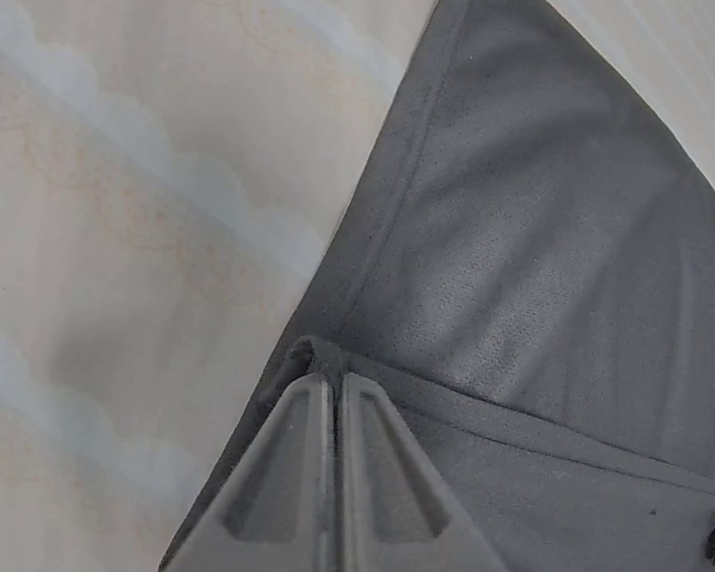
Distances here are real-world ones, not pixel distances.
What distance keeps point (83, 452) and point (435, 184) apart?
0.142m

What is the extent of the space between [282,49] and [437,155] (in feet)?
0.226

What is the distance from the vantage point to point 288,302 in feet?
0.409

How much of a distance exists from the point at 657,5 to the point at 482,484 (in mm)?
424

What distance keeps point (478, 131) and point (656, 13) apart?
12.20 inches

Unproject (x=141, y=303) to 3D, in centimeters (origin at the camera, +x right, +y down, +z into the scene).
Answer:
(-5.9, 0.7, 10.5)

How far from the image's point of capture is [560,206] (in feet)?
0.567

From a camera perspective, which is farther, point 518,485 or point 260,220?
point 518,485

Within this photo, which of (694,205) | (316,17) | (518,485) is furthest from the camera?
(694,205)

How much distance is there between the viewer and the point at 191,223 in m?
0.111

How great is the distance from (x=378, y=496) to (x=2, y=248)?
0.108 meters

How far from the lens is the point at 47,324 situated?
0.094 m

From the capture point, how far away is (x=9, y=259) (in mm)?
88

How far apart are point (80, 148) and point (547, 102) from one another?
194mm

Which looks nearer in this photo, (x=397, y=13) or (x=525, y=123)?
(x=397, y=13)

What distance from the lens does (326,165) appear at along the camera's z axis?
0.425 ft

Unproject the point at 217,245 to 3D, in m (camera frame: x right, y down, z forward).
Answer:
(-0.041, -0.011, 0.115)

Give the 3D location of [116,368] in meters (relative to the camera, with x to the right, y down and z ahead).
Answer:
(-0.065, 0.025, 0.103)

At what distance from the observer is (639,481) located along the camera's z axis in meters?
0.209

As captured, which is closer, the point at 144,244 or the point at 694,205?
the point at 144,244

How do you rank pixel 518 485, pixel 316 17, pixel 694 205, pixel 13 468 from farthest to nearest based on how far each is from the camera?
pixel 694 205, pixel 518 485, pixel 316 17, pixel 13 468

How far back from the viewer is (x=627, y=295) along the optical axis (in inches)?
7.83

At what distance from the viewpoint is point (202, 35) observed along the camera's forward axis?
0.355 feet
